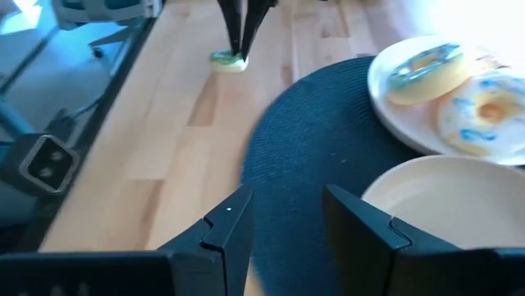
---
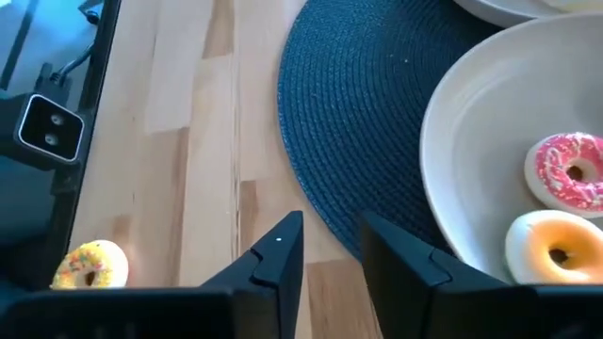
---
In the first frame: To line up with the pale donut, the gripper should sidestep right.
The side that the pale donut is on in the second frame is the left.
